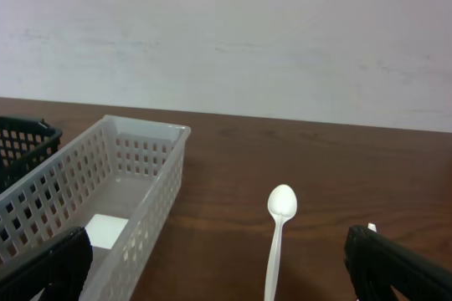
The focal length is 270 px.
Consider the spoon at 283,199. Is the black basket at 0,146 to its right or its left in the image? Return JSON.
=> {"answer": "left"}
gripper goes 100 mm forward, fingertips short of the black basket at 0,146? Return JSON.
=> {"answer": true}
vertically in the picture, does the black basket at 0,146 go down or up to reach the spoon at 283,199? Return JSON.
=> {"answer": "down"}
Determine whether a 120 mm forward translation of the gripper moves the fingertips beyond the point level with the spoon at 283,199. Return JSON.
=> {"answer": false}
